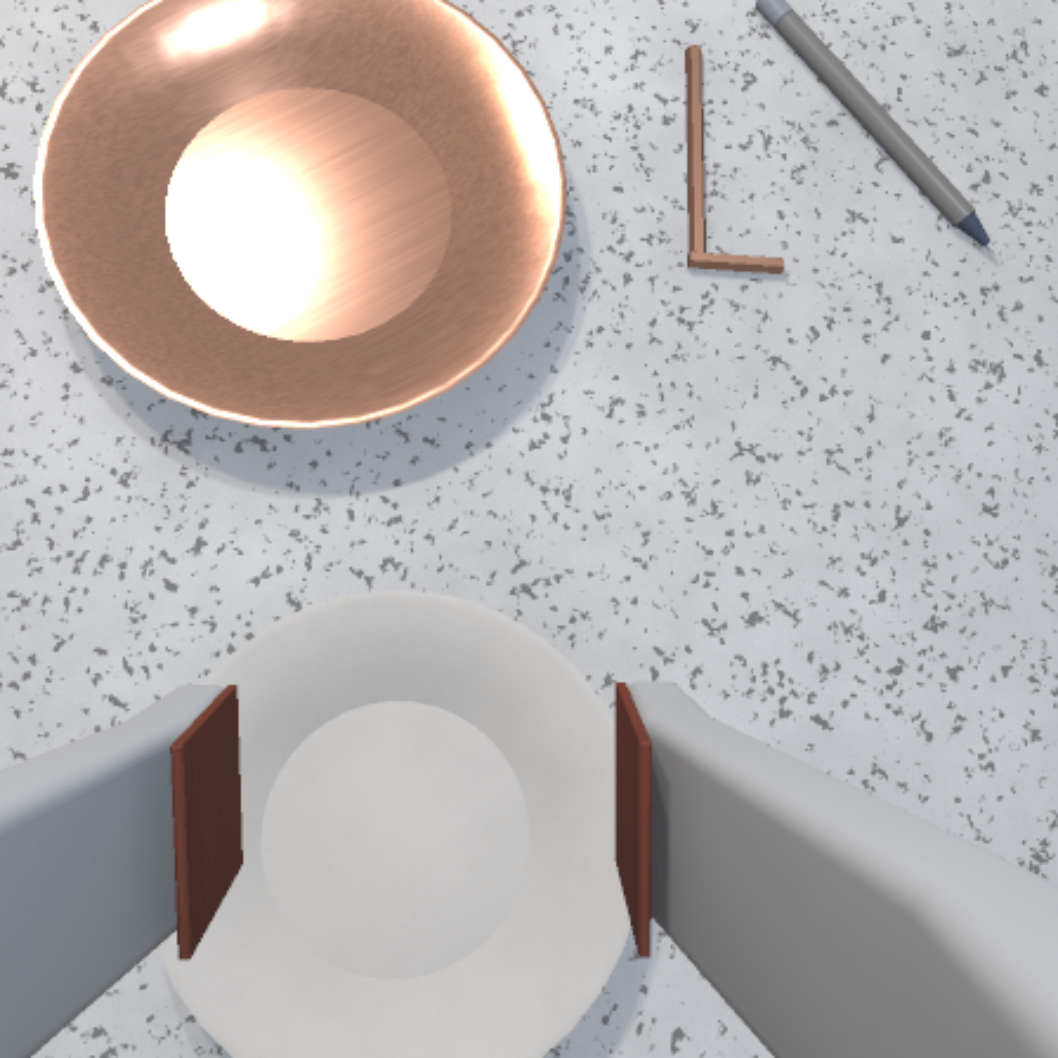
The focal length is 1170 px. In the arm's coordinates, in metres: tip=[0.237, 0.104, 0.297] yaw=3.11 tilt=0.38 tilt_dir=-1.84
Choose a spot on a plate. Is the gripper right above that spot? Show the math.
Plate: pixel (409, 846)
Where the gripper would land: (408, 808)
Gap right in the image ≈ 0.000 m
Gap up in the image ≈ -0.011 m
Image right, in the arm's axes = (cos(yaw), sin(yaw)) = (cos(3.11), sin(3.11)) = (-1.000, 0.032)
Image up, in the arm's axes = (-sin(yaw), cos(yaw)) = (-0.032, -1.000)
Move = gap right × image right + gap up × image up = 0.000 × (-1.000, 0.032) + (-0.011) × (-0.032, -1.000) = (0.000, 0.011) m
Goal = tip + move = (0.237, 0.104) + (0.000, 0.011) = (0.237, 0.115) m
Length of the move = √(0.000² + 0.011²) = 0.011 m
Lined up (within 0.02 m)? 0.011 < 0.02, so yes
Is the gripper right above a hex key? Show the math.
Hex key: pixel (695, 185)
Where the gripper would land: (408, 808)
Gap right in the image ≈ 0.096 m
Gap up in the image ≈ 0.209 m
Image right, in the arm's axes = (cos(yaw), sin(yaw)) = (cos(3.11), sin(3.11)) = (-1.000, 0.032)
Image up, in the arm's axes = (-sin(yaw), cos(yaw)) = (-0.032, -1.000)
Move = gap right × image right + gap up × image up = 0.096 × (-1.000, 0.032) + 0.209 × (-0.032, -1.000) = (-0.103, -0.206) m
Goal = tip + move = (0.237, 0.104) + (-0.103, -0.206) = (0.134, -0.102) m
Length of the move = √((-0.103)² + (-0.206)²) = 0.230 m
Lined up (within 0.02 m)? 0.230 ≥ 0.02, so no
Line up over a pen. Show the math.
Pen: pixel (872, 116)
Where the gripper would land: (408, 808)
Gap right in the image ≈ 0.162 m
Gap up in the image ≈ 0.238 m
Image right, in the arm's axes = (cos(yaw), sin(yaw)) = (cos(3.11), sin(3.11)) = (-1.000, 0.032)
Image up, in the arm's axes = (-sin(yaw), cos(yaw)) = (-0.032, -1.000)
Move = gap right × image right + gap up × image up = 0.162 × (-1.000, 0.032) + 0.238 × (-0.032, -1.000) = (-0.170, -0.233) m
Goal = tip + move = (0.237, 0.104) + (-0.170, -0.233) = (0.067, -0.129) m
Length of the move = √((-0.170)² + (-0.233)²) = 0.288 m
Lined up already (within 0.02 m)? 0.288 ≥ 0.02, so no
